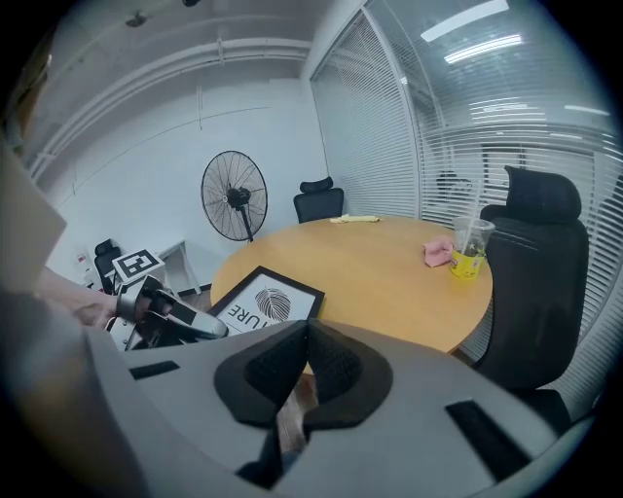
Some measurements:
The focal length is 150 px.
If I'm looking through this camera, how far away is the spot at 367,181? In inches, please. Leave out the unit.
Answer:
43.1
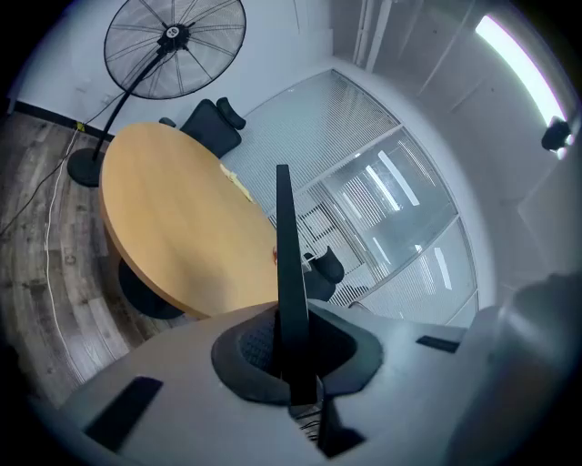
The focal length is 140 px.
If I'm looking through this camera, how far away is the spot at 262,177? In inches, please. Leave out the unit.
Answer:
46.1
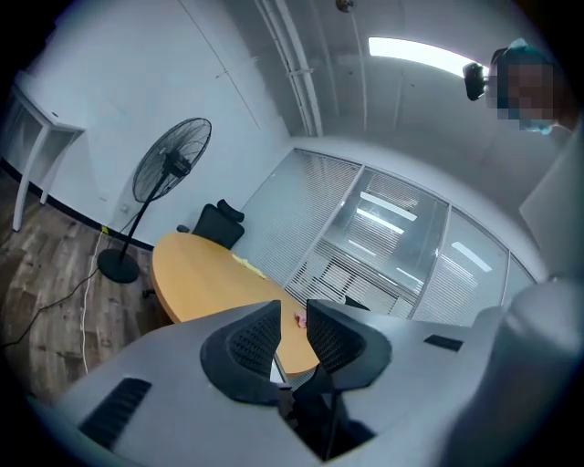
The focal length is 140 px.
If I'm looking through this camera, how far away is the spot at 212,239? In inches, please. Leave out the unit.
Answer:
51.9
